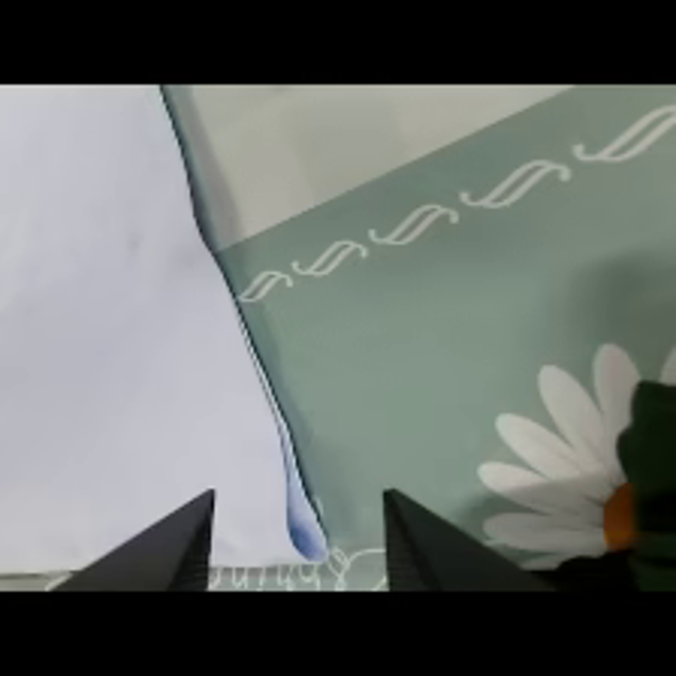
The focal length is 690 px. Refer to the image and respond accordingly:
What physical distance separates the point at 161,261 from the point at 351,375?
0.105 meters

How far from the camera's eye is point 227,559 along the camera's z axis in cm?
34.7

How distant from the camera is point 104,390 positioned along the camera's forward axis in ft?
1.193

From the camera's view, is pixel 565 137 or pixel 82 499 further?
pixel 82 499

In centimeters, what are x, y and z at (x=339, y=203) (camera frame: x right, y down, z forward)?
(1.7, -6.3, 25.3)

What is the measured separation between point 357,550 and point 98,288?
0.177 metres

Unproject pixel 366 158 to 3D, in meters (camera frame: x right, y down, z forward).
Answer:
(0.026, -0.076, 0.242)

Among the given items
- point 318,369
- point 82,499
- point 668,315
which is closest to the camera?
point 668,315

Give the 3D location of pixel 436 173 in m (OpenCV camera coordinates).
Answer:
(0.047, -0.067, 0.230)

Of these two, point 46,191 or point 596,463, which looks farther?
point 46,191

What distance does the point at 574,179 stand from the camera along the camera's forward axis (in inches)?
8.15

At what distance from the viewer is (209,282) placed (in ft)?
0.981

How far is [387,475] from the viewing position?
0.276m

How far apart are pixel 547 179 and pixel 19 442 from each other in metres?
0.335

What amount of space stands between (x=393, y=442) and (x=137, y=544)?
13.8cm

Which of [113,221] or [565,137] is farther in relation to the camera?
[113,221]

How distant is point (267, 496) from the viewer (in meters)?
0.319

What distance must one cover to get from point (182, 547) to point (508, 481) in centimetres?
13.5

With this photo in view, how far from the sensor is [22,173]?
0.343 metres

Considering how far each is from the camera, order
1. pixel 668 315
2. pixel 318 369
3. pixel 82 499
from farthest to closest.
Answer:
pixel 82 499, pixel 318 369, pixel 668 315

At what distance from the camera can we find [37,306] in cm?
37.0

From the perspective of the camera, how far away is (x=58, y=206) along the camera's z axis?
33.6 cm

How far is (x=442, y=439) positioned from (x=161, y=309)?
0.471 ft
